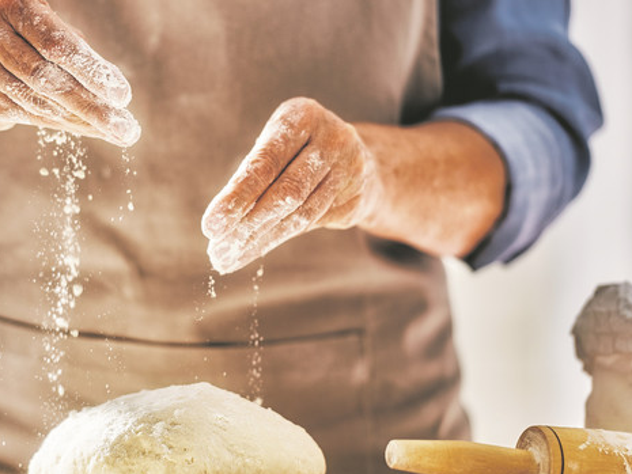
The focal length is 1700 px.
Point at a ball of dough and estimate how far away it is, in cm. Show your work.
Location: (178, 454)
Opposite edges: (34, 457), (322, 454)
Size in pixels = sqrt((322 - 34)**2 + (457 - 454)**2) = 288 px
Actual size ~ 17.9 cm
Distance = focal length * actual size / size in pixels = 1700 * 17.9 / 288 = 105.7 cm
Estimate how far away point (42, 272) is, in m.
1.21
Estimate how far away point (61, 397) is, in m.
1.20
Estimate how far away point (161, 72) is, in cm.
122.6
